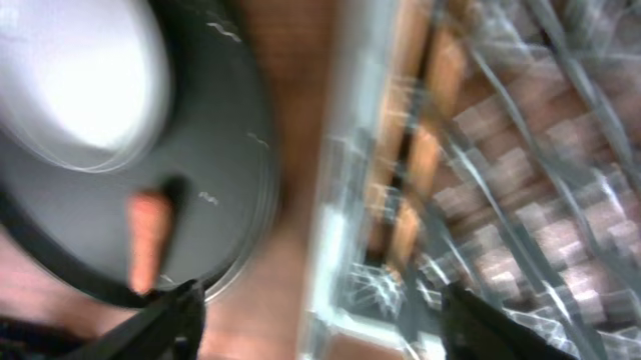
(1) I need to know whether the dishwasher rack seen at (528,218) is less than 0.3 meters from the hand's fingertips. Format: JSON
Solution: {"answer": true}
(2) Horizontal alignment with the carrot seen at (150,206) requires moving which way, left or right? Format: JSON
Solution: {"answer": "left"}
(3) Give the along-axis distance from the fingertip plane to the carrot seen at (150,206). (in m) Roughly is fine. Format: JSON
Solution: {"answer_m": 0.17}
